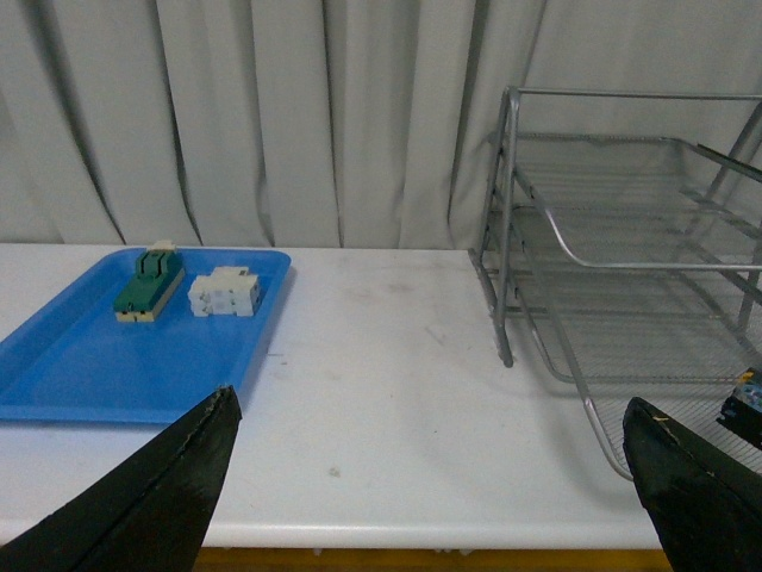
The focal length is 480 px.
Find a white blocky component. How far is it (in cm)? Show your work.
Location: (229, 291)
Endpoints: (188, 292), (259, 290)
Size in the image = √((259 - 188)² + (292 - 290)²) = 71 px
Real size ≈ 8.5 cm
Distance = focal length × real size / size in the image = 480 × 8.5 / 71 = 57.5 cm
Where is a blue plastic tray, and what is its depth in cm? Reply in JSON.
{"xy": [75, 364], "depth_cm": 51.5}
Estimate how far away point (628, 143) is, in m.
0.643
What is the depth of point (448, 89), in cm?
61.4
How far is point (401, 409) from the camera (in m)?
0.465
